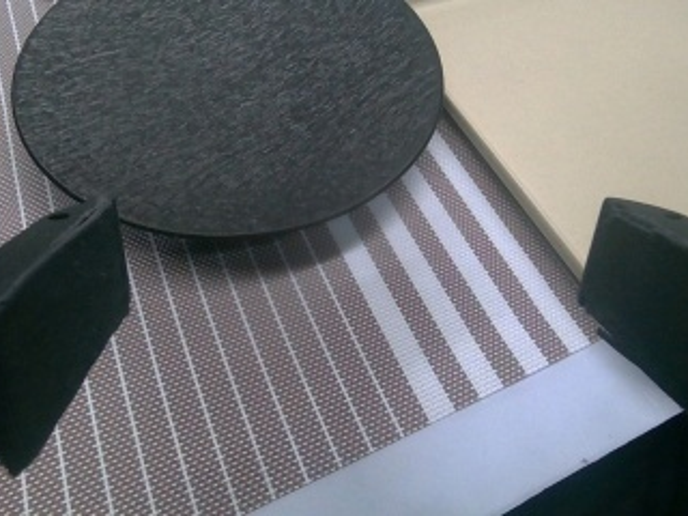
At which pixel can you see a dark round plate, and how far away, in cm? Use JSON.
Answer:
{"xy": [228, 102], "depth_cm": 23.6}

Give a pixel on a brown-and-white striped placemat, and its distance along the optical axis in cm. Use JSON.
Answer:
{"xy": [299, 355], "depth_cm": 18.7}

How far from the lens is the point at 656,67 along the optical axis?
288mm

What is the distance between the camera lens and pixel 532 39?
29.1 cm

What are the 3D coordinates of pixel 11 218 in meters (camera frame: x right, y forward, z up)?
(-0.150, 0.203, 0.018)

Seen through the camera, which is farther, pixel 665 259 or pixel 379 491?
pixel 379 491

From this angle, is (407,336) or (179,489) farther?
(407,336)

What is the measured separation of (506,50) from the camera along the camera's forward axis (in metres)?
0.284

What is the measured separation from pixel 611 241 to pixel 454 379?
116 mm

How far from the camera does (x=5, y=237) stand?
7.77 inches

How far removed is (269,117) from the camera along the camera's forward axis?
0.233 metres

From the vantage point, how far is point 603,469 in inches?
7.08

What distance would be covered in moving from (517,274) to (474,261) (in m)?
0.020

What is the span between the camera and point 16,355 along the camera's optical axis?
0.197ft

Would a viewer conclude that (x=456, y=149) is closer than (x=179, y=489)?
No

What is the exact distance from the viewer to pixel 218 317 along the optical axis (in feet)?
0.627

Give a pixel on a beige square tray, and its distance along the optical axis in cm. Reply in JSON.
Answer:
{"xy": [622, 97], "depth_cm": 27.2}

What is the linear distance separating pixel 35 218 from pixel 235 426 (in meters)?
0.132

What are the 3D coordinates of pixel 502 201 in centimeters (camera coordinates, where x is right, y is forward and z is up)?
(7.8, 23.4, 2.8)

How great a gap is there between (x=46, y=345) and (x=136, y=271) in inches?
5.47
